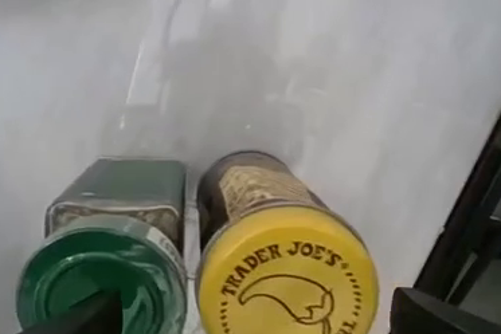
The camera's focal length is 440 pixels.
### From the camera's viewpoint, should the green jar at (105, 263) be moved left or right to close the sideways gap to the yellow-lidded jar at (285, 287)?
right

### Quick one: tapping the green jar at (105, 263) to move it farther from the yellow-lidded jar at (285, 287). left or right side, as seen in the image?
right

